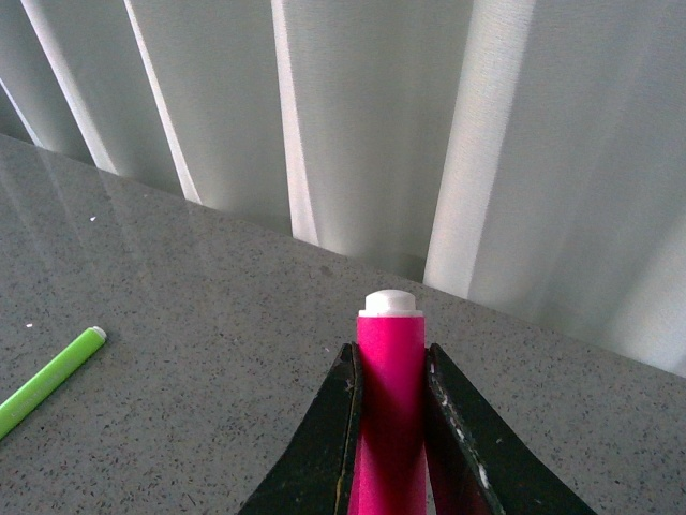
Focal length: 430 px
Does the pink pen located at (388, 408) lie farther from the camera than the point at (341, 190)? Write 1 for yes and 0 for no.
0
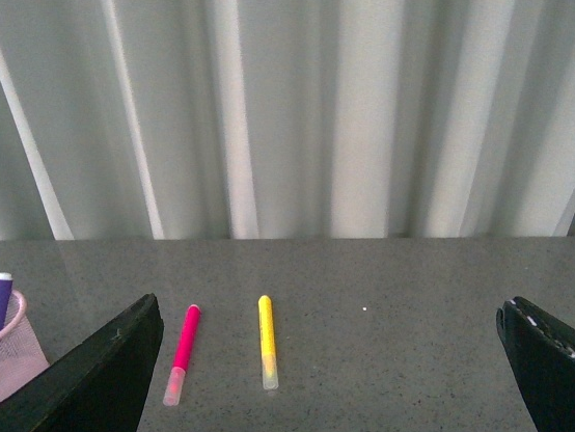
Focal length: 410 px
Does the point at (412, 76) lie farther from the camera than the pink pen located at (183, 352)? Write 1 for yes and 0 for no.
1
